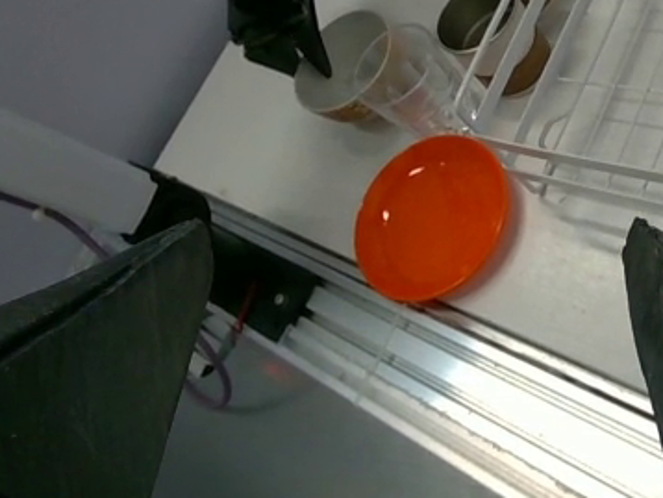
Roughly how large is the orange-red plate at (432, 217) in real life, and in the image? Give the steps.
Real size ~ 15.1 cm
Edges: (382, 294), (482, 144)
Size in the image = sqrt((482 - 382)**2 + (294 - 144)**2) = 180 px
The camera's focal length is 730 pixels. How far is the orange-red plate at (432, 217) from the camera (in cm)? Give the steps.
Distance from the camera = focal length * real size / size in the image = 730 * 15.1 / 180 = 61.2 cm
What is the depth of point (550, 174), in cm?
59.3
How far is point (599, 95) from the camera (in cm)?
60.6
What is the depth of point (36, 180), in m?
0.537
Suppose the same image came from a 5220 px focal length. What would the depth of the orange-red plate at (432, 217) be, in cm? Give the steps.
Distance from the camera = focal length * real size / size in the image = 5220 * 15.1 / 180 = 437.9 cm
